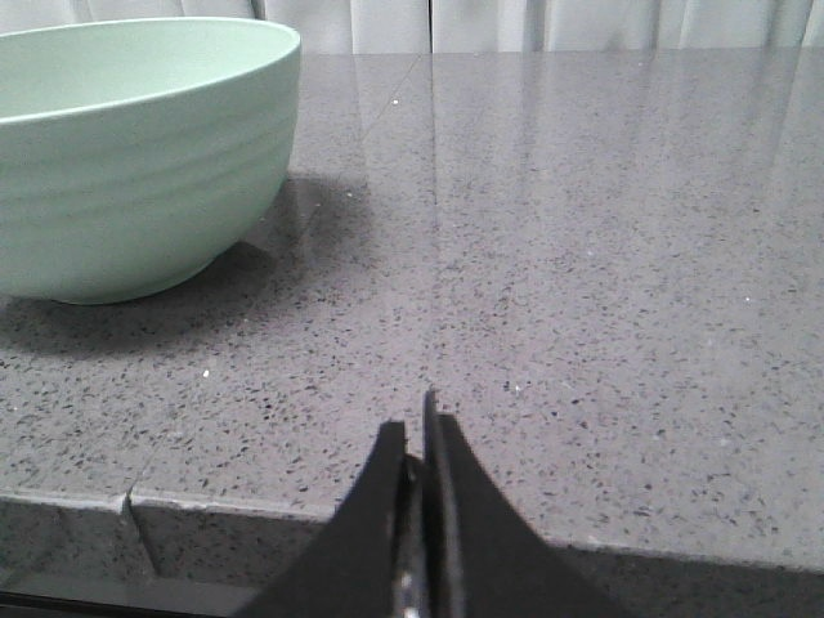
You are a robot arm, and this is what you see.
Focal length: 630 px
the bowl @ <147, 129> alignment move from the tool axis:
8.8 centimeters to the left, then 4.8 centimeters up
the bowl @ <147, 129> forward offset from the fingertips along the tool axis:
11.4 centimeters
